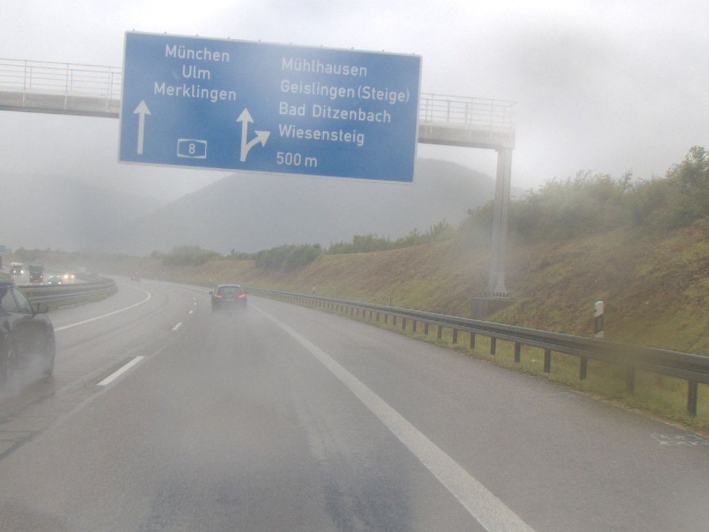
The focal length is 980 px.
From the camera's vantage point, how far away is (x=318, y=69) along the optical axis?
36212mm

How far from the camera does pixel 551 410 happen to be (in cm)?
1205

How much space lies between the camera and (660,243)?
107ft

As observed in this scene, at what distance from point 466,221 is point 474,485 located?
29.5m

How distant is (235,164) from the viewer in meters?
35.8

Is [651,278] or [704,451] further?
[651,278]

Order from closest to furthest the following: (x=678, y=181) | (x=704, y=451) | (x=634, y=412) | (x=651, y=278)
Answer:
(x=704, y=451) < (x=634, y=412) < (x=651, y=278) < (x=678, y=181)

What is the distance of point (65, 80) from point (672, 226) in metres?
21.8

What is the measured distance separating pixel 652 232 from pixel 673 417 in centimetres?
2310

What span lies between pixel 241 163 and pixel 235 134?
3.39ft

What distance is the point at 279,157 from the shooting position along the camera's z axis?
36.0m

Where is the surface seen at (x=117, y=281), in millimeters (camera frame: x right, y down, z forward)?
(-8688, 542, 35382)

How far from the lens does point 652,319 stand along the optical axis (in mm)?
24785

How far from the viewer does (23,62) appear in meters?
34.1

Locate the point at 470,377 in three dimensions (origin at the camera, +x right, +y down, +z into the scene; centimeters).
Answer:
(426, 390, 3632)

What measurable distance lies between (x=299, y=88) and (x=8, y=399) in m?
26.1

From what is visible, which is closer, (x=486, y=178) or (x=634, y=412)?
(x=634, y=412)

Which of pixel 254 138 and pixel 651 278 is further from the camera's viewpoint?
pixel 254 138

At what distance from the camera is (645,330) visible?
2431cm

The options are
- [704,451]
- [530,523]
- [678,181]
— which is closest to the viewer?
[530,523]

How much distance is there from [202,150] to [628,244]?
15.6 meters

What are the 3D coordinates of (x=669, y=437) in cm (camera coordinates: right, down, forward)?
(317, 166, 1008)

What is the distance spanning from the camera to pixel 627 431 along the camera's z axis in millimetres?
10333
